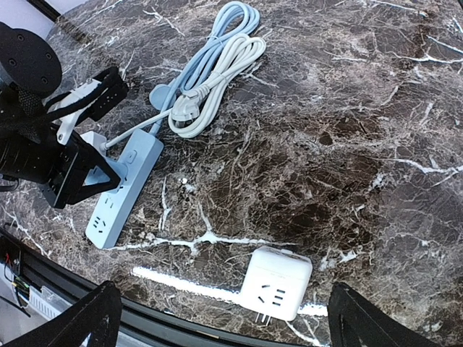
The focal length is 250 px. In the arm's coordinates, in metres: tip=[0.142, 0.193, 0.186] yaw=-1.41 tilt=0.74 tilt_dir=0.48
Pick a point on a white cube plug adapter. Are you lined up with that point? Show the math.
White cube plug adapter: at (278, 274)
Where the gripper would land if it went straight down: (265, 264)
Error right in the picture ~ 0.013 m
Error up in the picture ~ -0.008 m
Picture right, in the arm's axes = (cos(yaw), sin(yaw)) = (cos(-1.41), sin(-1.41)) = (0.160, -0.987)
Picture up, in the arm's axes = (-sin(yaw), cos(yaw)) = (0.987, 0.160)
Move = error right * picture right + error up * picture up = 0.013 * (0.160, -0.987) + (-0.008) * (0.987, 0.160) = (-0.006, -0.014) m
Target = tip + move = (0.142, 0.193) + (-0.006, -0.014) = (0.136, 0.179) m
Distance to move = sqrt((-0.006)**2 + (-0.014)**2) = 0.015 m
Lined up (within 0.02 m)? 0.015 < 0.02, so yes
